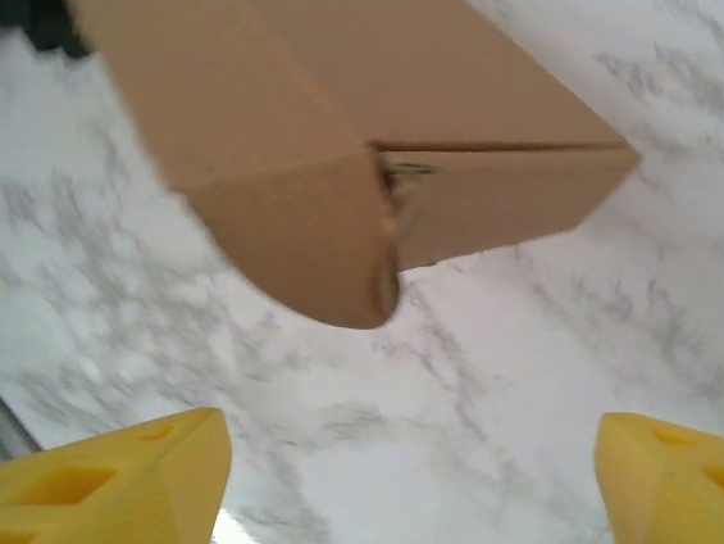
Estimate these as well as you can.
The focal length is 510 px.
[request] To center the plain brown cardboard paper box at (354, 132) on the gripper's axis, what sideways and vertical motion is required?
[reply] Go 1.5 centimetres to the left and 4.3 centimetres up.
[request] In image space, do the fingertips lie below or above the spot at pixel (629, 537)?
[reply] In the image, the fingertips are above the spot at pixel (629, 537).
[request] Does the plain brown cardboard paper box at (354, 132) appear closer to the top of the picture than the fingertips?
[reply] Yes.
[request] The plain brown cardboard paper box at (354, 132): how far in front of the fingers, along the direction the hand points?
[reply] I'd say 5.6 centimetres.
